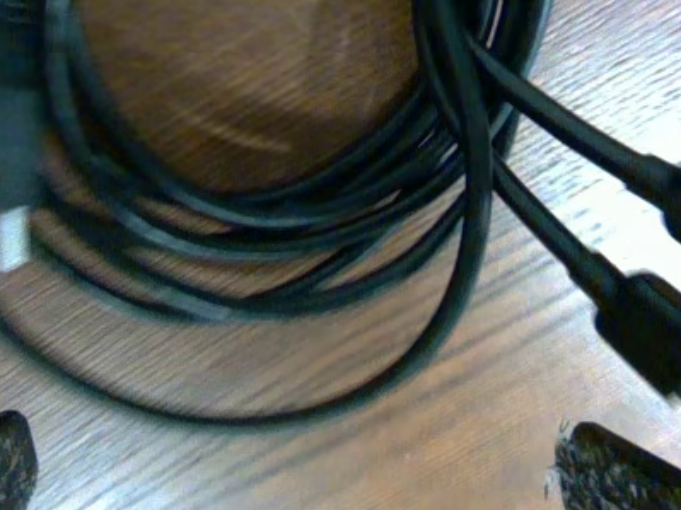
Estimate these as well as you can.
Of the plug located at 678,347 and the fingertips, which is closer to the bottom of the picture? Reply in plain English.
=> The fingertips are closer to the bottom edge than the plug located at 678,347.
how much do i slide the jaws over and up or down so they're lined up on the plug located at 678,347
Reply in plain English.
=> The planar move that aligns the end effector with the plug located at 678,347 is 62mm to the right and 18mm up.
